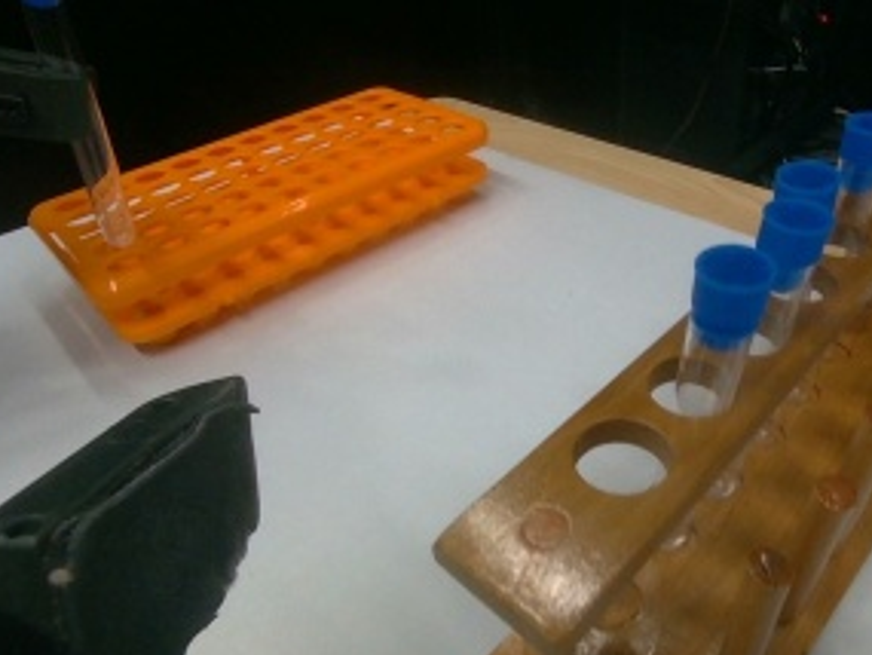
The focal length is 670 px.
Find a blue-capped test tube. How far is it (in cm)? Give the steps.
Location: (732, 267)
Endpoints: (688, 325), (751, 336)
Size in pixels = sqrt((751 - 688)**2 + (336 - 325)**2) = 64 px
Physical size ~ 1.3 cm
Depth = focal length * physical size / size in pixels = 670 * 1.3 / 64 = 13.6 cm
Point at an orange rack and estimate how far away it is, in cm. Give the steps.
Location: (273, 200)
Endpoints: (80, 281), (483, 138)
Size in pixels = sqrt((483 - 80)**2 + (281 - 138)**2) = 428 px
Physical size ~ 23.3 cm
Depth = focal length * physical size / size in pixels = 670 * 23.3 / 428 = 36.5 cm
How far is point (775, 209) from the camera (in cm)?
16.5
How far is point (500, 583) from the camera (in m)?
0.13
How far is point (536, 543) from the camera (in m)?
0.14
